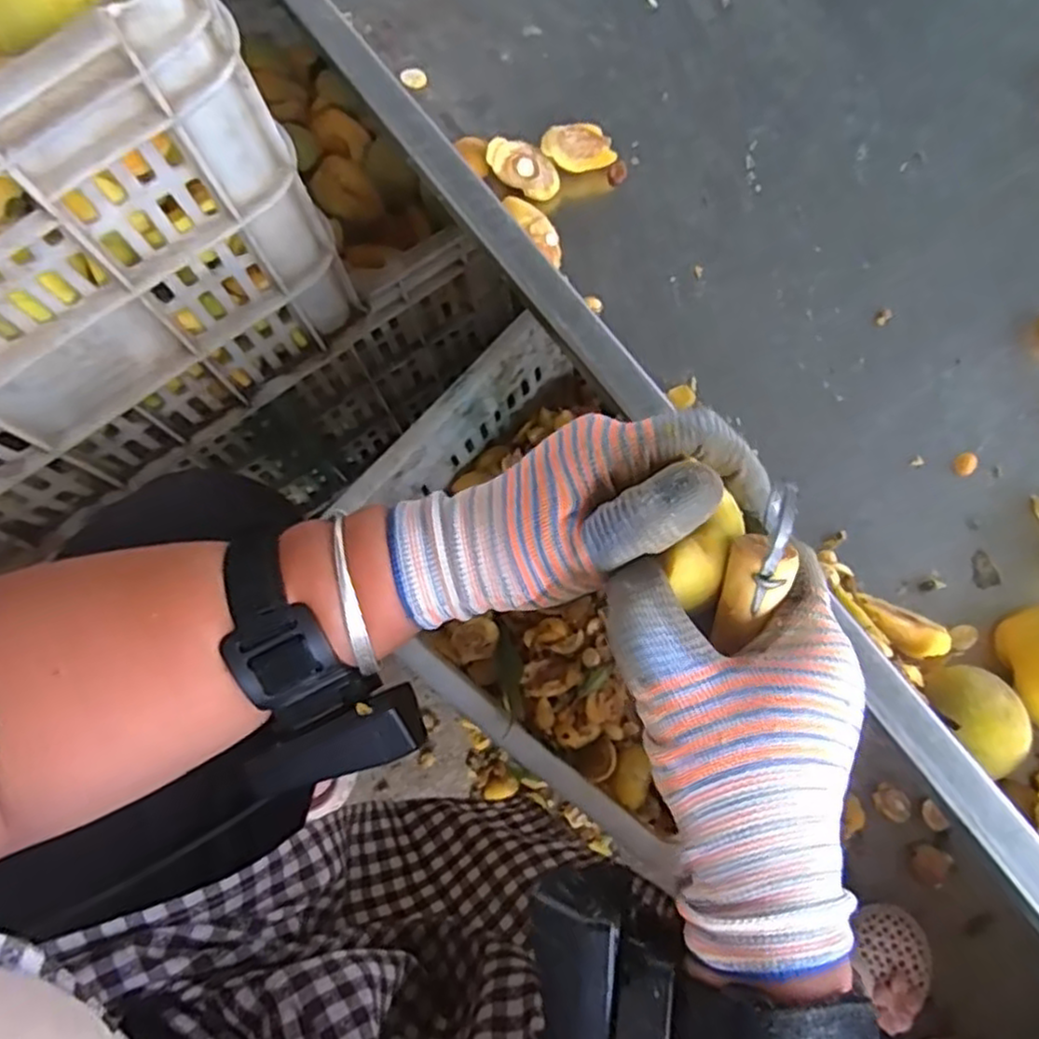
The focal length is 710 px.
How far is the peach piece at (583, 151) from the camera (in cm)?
45.0
